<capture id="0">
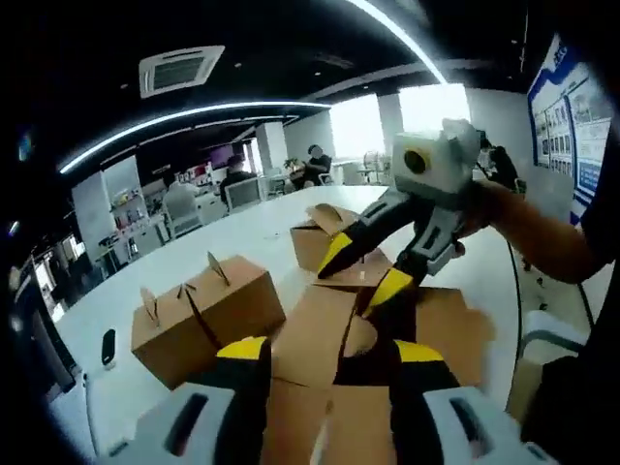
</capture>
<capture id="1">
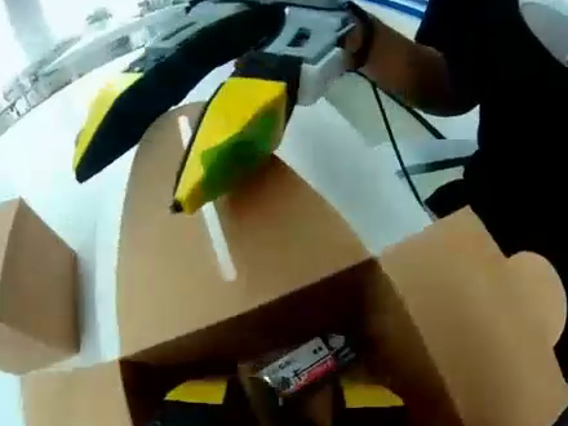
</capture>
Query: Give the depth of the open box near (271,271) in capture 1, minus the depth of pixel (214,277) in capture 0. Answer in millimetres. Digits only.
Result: -139
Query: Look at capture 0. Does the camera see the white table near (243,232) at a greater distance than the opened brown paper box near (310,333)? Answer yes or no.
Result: yes
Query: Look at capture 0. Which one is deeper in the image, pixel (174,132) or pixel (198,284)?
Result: pixel (174,132)
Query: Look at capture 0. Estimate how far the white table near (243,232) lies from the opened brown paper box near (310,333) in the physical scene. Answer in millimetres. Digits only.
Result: 609
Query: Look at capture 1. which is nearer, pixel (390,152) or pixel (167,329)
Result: pixel (167,329)
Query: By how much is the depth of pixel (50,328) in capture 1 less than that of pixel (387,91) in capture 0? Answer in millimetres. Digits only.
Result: 3307
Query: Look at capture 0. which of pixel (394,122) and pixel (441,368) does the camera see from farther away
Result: pixel (394,122)
